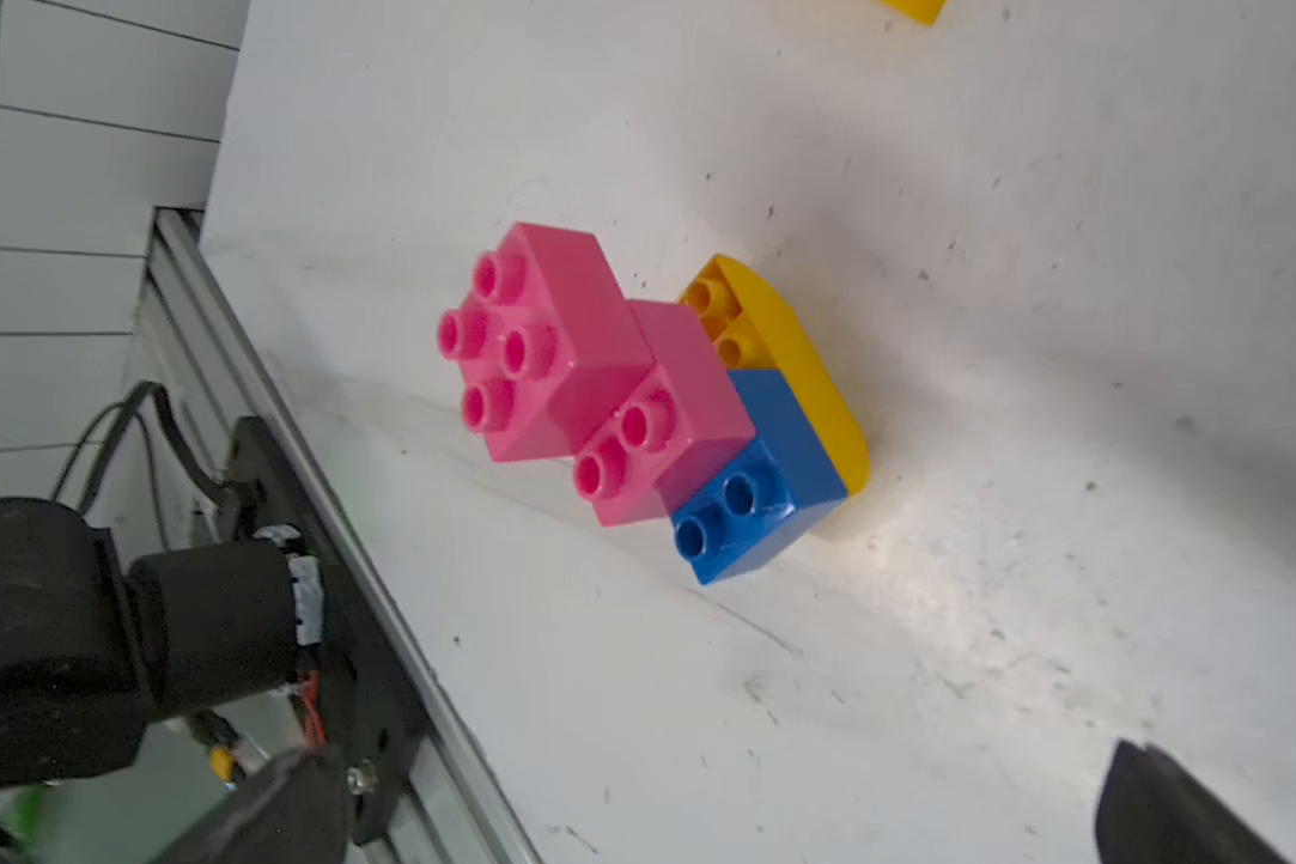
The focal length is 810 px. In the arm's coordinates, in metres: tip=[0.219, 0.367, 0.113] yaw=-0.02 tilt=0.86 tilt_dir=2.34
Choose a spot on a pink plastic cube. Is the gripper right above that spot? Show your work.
Pink plastic cube: pixel (679, 427)
Going straight down, the gripper lands at: (1017, 635)
Offset right in the picture ≈ -0.042 m
Offset up in the picture ≈ 0.039 m
Picture right, in the arm's axes = (cos(yaw), sin(yaw)) = (cos(-0.02), sin(-0.02)) = (1.000, -0.020)
Picture up, in the arm's axes = (-sin(yaw), cos(yaw)) = (0.020, 1.000)
Move = offset right × picture right + offset up × picture up = -0.042 × (1.000, -0.020) + 0.039 × (0.020, 1.000) = (-0.041, 0.040) m
Target = tip + move = (0.219, 0.367) + (-0.041, 0.040) = (0.178, 0.407) m
Distance to move = √((-0.041)² + 0.040²) = 0.057 m
Lined up (within 0.02 m)? 0.057 ≥ 0.02, so no
